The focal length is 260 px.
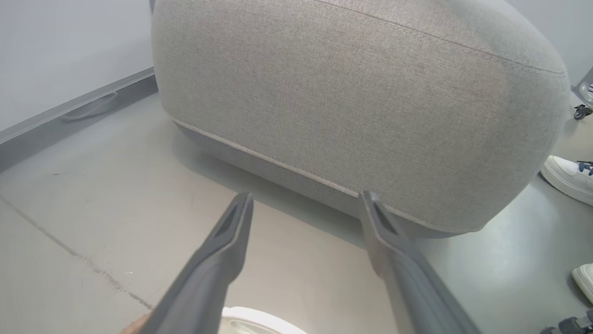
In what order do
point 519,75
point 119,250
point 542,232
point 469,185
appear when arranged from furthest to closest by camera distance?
point 542,232, point 119,250, point 469,185, point 519,75

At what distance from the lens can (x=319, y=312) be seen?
354 mm

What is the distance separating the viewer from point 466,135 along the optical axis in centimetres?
25.6

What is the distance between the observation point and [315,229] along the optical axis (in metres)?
0.451

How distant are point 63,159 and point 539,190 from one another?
1.033 meters

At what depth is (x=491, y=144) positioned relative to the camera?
9.95 inches

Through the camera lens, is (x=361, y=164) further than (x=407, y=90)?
Yes

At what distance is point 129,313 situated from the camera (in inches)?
12.78

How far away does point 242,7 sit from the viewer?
0.294 m

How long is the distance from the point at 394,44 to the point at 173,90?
1.035 ft

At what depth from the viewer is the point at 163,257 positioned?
38.0cm

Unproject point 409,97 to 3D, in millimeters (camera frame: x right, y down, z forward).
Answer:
(114, -70, 261)

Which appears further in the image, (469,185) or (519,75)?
(469,185)

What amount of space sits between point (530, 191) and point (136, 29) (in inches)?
39.12

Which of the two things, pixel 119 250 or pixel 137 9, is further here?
pixel 137 9

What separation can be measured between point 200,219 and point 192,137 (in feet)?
0.461

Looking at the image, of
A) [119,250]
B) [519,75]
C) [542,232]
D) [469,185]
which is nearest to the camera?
[519,75]

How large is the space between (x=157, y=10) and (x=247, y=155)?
0.230 meters

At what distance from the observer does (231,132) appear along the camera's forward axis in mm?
396

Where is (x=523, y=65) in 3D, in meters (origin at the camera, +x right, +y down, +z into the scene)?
(0.215, -0.096, 0.231)

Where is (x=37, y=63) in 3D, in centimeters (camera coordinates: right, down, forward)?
(-44.3, -17.7, 44.3)

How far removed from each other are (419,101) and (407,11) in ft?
0.304

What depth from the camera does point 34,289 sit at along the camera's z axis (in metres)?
0.327
